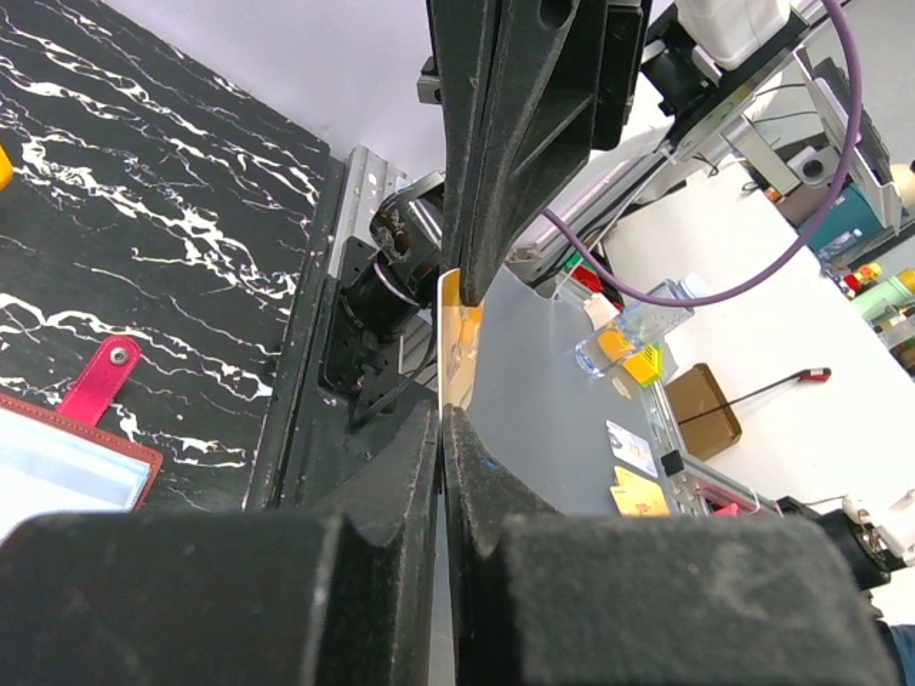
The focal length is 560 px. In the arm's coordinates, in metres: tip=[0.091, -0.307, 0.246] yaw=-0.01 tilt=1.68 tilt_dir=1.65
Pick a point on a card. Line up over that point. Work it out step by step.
Card: pixel (458, 343)
Going straight down, the gripper lands at: (159, 659)
Error right in the picture ≈ 0.000 m
Error up in the picture ≈ 0.022 m
Picture right, in the arm's axes = (cos(yaw), sin(yaw)) = (cos(-0.01), sin(-0.01)) = (1.000, -0.010)
Picture up, in the arm's axes = (-sin(yaw), cos(yaw)) = (0.010, 1.000)
Move = error right × picture right + error up × picture up = 0.000 × (1.000, -0.010) + 0.022 × (0.010, 1.000) = (0.000, 0.022) m
New position = tip + move = (0.091, -0.307) + (0.000, 0.022) = (0.091, -0.285) m
Distance to move = √(0.000² + 0.022²) = 0.022 m
Lined up before the move (within 0.02 m)? 0.022 ≥ 0.02, so no
